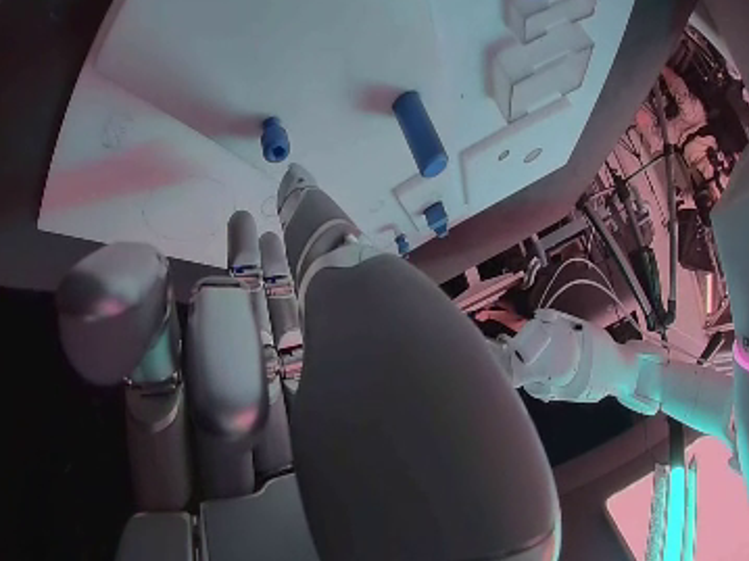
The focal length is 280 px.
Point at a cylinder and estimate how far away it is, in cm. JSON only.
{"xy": [424, 144], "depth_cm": 12.7}
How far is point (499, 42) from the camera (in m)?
0.124
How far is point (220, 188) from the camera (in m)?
0.165
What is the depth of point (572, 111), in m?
0.197
